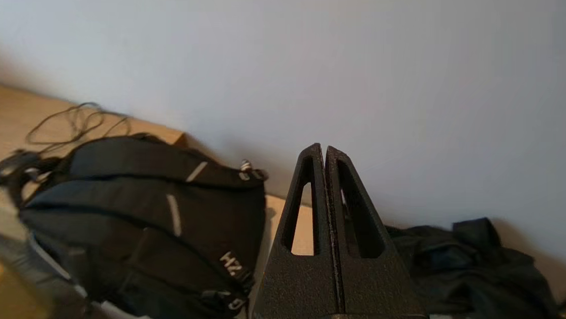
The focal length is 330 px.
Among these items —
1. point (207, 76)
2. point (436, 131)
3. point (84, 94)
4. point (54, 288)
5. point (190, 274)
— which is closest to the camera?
point (190, 274)

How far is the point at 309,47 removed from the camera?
0.581 metres

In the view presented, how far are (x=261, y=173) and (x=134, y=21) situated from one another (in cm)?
40.4

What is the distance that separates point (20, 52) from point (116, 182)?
57.7 centimetres

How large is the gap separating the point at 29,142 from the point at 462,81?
965mm

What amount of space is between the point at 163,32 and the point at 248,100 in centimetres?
21.2

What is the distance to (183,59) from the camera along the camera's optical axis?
0.696m

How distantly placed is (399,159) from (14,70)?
1038mm

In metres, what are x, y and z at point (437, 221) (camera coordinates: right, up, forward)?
(0.358, -0.142, 0.743)

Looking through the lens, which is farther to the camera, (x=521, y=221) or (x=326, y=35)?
(x=521, y=221)

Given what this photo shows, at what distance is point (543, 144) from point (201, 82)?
66.2cm

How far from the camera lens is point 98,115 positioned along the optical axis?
2.961 ft

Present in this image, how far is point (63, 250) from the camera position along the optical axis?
0.513 meters

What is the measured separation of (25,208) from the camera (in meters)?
0.573

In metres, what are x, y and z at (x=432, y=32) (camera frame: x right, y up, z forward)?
(0.228, 0.194, 0.496)

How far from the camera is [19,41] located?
2.763 feet

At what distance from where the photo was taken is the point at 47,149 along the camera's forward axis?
0.806m

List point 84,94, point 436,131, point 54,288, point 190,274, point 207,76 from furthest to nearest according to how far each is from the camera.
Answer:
point 54,288
point 84,94
point 207,76
point 436,131
point 190,274

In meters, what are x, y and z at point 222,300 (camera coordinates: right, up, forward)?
(-0.097, -0.227, 0.528)

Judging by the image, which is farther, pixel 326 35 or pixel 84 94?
pixel 84 94

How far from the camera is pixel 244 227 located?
630 millimetres

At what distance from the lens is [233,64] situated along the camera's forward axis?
26.07 inches
